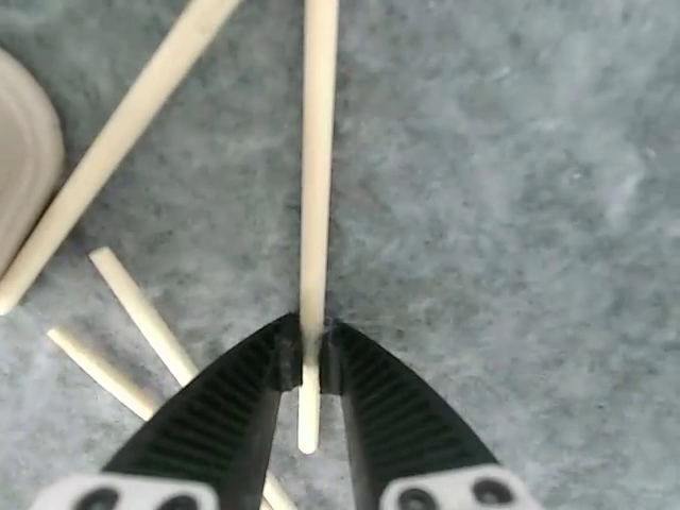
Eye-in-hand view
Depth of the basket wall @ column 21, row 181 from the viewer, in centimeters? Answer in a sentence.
From the lens, the basket wall @ column 21, row 181 is about 10.4 centimeters away.

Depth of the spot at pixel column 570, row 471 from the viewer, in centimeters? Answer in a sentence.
From the lens, the spot at pixel column 570, row 471 is about 13.9 centimeters away.

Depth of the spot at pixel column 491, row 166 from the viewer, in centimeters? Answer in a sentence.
From the lens, the spot at pixel column 491, row 166 is about 10.0 centimeters away.

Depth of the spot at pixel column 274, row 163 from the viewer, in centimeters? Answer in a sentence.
From the lens, the spot at pixel column 274, row 163 is about 10.4 centimeters away.

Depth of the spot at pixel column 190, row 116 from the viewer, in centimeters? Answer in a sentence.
From the lens, the spot at pixel column 190, row 116 is about 10.1 centimeters away.

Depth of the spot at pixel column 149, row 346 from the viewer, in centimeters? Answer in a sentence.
From the lens, the spot at pixel column 149, row 346 is about 12.9 centimeters away.

